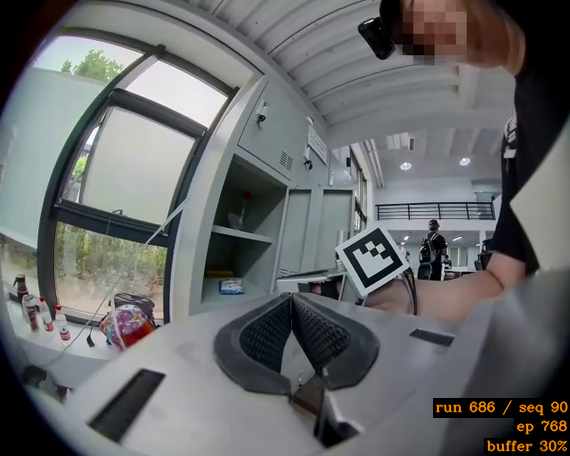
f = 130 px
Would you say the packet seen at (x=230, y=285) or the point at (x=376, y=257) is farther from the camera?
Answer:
Between the packet seen at (x=230, y=285) and the point at (x=376, y=257), the one lying at greater depth is the packet seen at (x=230, y=285).
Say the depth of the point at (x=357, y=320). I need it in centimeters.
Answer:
The distance from the camera to the point at (x=357, y=320) is 6 centimeters.
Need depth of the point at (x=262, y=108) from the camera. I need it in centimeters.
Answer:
The distance between the camera and the point at (x=262, y=108) comes out to 40 centimeters.
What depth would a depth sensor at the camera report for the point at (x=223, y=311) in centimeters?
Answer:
Looking through the camera, the point at (x=223, y=311) is about 7 centimeters away.
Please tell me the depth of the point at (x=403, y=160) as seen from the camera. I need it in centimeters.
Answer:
The camera depth at the point at (x=403, y=160) is 405 centimeters.
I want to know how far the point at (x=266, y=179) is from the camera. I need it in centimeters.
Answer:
The camera sees the point at (x=266, y=179) at a depth of 47 centimeters.
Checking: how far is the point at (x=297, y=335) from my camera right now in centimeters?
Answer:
The distance from the camera to the point at (x=297, y=335) is 9 centimeters.
